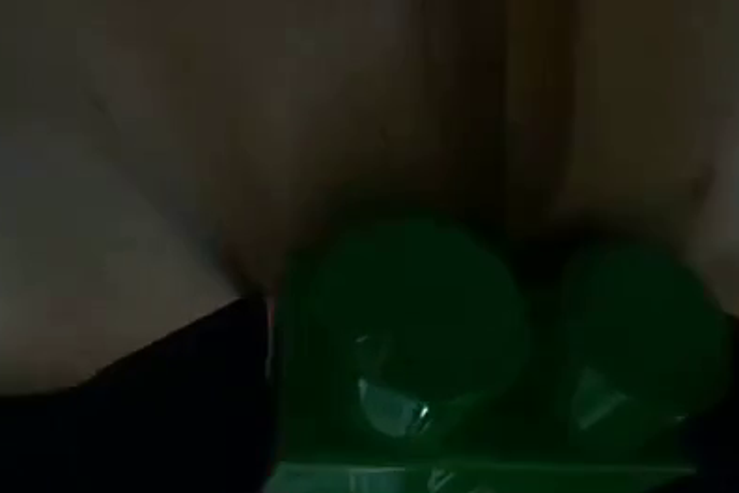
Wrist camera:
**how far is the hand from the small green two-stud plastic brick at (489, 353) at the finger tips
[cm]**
4.3 cm.

